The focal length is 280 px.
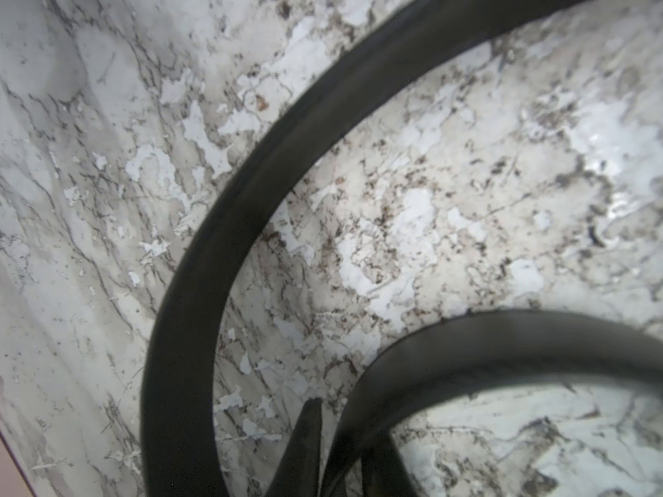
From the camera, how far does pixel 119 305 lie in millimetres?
138

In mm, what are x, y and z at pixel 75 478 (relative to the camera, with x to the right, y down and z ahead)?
(-164, 138, 178)

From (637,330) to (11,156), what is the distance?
0.869ft

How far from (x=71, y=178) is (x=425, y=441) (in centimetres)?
18.8

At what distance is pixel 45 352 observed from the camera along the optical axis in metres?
0.164

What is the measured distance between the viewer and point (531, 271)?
0.082 m

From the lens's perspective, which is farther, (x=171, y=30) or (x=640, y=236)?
(x=171, y=30)

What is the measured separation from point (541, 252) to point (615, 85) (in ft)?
0.139

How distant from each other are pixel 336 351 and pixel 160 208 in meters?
0.093

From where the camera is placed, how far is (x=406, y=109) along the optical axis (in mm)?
86

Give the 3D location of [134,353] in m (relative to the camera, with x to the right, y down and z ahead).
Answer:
(-0.100, 0.050, 0.141)

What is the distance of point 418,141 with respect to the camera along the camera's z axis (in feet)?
0.282

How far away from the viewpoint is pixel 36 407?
0.177 m

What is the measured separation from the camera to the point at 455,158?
0.275 ft

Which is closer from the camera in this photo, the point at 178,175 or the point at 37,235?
the point at 178,175

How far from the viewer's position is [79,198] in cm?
13.4

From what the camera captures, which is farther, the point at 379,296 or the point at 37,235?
the point at 37,235
